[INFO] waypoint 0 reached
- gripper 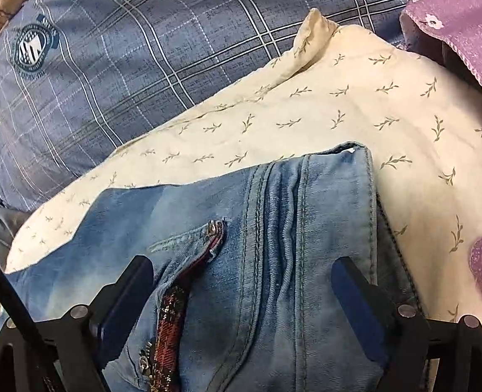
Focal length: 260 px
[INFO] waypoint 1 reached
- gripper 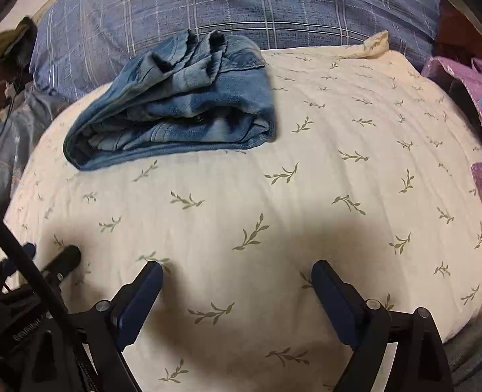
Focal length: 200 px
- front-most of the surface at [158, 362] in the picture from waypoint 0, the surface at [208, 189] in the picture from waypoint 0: the surface at [158, 362] in the picture from waypoint 0
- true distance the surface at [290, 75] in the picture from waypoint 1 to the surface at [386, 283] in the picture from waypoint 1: 11 inches
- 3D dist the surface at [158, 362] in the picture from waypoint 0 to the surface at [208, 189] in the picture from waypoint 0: 5 inches
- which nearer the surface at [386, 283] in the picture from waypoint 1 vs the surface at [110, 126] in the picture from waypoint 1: the surface at [386, 283] in the picture from waypoint 1
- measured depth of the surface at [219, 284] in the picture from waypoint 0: 6 inches
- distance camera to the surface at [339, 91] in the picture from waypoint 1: 8 inches
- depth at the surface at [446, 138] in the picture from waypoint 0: 6 inches
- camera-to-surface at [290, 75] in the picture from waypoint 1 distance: 10 inches
